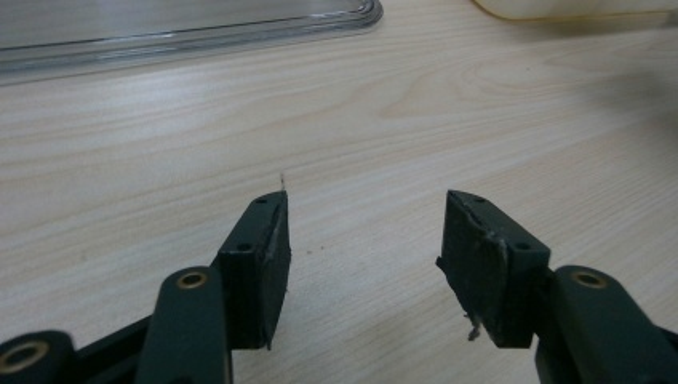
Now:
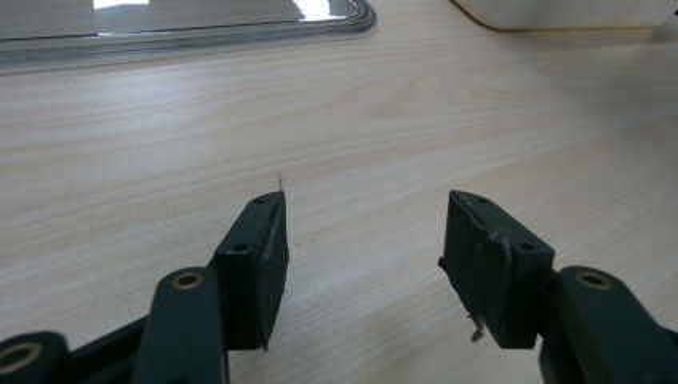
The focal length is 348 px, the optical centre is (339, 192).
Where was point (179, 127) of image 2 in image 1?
[188, 133]
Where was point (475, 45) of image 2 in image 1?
[484, 37]
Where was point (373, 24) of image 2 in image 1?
[379, 18]
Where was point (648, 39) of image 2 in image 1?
[663, 23]
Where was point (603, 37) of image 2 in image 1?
[617, 23]
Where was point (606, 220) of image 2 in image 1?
[616, 219]
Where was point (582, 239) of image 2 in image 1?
[591, 240]
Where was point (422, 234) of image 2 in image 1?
[431, 239]
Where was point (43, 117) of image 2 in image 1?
[54, 127]
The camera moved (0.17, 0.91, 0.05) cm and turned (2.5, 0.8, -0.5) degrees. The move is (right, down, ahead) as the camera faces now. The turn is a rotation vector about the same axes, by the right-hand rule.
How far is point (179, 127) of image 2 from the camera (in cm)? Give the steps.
In image 1: (188, 133)
Lens distortion: small
Corrected for the turn = (188, 133) rotated by (-2.5, -0.8, 0.5) degrees = (184, 147)
Parallax in y = 147 - 127 = 20 px
Pixels from centre = 147 - 192 = -45 px
Depth = (focal length * move down - pixels from centre * move ahead) / parallax = (348 * 0.91 - (-45) * 0.05) / 20 = (316.68 - (-2.25)) / 20 = 318.93 / 20 = 15.9 cm
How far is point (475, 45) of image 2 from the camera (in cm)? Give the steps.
In image 1: (484, 37)
Lens distortion: small
Corrected for the turn = (484, 37) rotated by (-2.5, -0.8, 0.5) degrees = (477, 57)
Parallax in y = 57 - 45 = 12 px
Pixels from centre = 57 - 192 = -135 px
Depth = (focal length * move down - pixels from centre * move ahead) / parallax = (348 * 0.91 - (-135) * 0.05) / 12 = (316.68 - (-6.75)) / 12 = 323.43 / 12 = 27.0 cm
